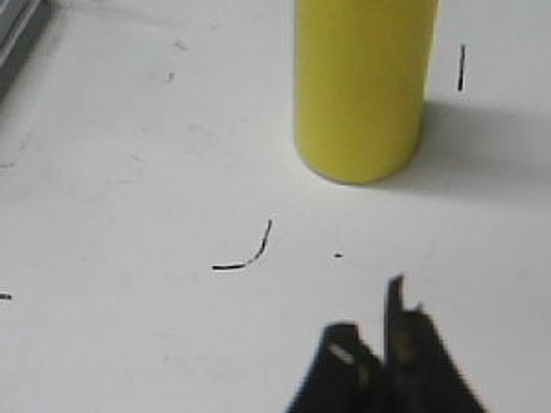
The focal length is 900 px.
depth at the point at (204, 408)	369 mm
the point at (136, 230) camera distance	421 mm
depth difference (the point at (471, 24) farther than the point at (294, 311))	114 mm
